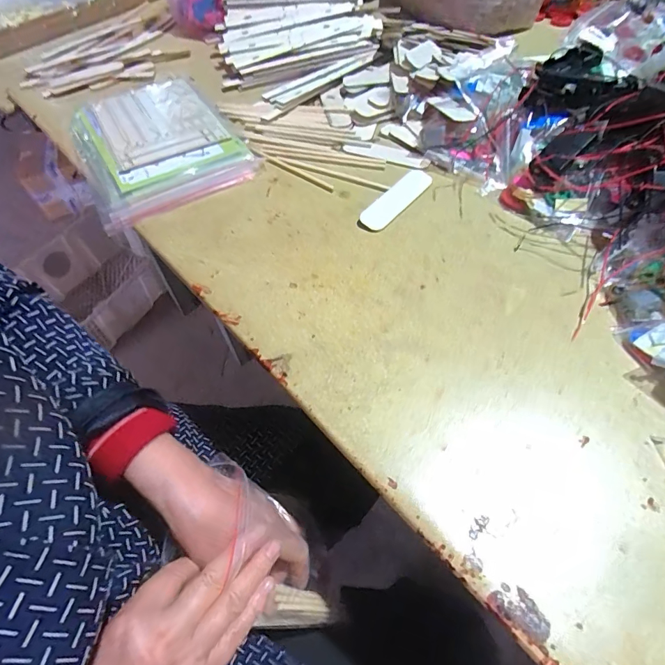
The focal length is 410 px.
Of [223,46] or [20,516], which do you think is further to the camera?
[223,46]

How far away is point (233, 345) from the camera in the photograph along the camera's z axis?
1.12m

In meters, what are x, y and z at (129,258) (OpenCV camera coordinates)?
(-0.691, -0.250, 1.378)

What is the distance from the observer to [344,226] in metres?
0.40

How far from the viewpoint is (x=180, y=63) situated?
2.062 feet

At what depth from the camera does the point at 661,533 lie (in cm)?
24.1

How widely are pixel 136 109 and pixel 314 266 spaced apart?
1.150ft

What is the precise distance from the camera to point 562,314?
0.34 m

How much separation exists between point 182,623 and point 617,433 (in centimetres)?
30.6

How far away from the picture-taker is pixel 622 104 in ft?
1.26

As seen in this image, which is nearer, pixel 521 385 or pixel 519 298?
pixel 521 385

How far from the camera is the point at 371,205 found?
1.358 feet

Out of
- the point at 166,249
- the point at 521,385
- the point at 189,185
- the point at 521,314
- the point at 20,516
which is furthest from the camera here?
the point at 189,185

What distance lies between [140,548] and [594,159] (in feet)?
1.67

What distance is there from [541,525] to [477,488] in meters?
0.04

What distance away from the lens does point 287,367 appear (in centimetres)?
31.3

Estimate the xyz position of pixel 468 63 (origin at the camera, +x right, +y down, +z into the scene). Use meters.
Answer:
(0.158, -0.312, 0.470)

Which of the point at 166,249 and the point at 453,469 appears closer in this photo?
the point at 453,469

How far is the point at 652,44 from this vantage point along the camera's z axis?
18.69 inches

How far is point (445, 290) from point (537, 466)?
0.15m

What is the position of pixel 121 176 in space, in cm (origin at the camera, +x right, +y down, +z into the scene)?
(-22.7, -16.8, 43.7)

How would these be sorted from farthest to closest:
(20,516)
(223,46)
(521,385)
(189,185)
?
1. (223,46)
2. (189,185)
3. (521,385)
4. (20,516)

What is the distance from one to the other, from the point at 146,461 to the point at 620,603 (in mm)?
313
